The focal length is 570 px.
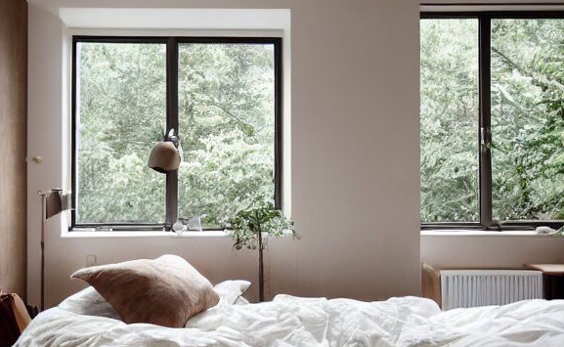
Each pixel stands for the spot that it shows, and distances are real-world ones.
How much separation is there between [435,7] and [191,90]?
1927 mm

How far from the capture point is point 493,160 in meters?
4.39

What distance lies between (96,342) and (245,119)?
255cm

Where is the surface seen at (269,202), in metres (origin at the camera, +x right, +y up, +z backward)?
(-0.09, -0.21, -4.13)

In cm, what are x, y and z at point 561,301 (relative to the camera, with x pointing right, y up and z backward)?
(133, -61, -278)

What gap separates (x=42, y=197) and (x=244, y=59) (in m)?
1.82

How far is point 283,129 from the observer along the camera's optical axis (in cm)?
441

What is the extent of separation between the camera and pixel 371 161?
3994 millimetres

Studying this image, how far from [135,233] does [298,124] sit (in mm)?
1415

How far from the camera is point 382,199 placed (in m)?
4.00

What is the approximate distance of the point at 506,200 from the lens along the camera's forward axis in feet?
14.4

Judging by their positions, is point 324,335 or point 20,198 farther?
point 20,198

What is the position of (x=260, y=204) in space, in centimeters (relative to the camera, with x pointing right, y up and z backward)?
(-16, -23, -417)

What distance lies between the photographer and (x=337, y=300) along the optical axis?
3.04m

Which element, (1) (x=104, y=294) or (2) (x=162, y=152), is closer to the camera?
(1) (x=104, y=294)

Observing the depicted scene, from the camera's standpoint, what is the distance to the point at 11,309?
3203 millimetres

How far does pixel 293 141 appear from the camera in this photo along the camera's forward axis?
396 centimetres

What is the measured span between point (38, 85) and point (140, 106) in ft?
2.50

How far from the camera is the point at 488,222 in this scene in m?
4.38

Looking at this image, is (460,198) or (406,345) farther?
(460,198)

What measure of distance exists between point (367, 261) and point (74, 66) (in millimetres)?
2624
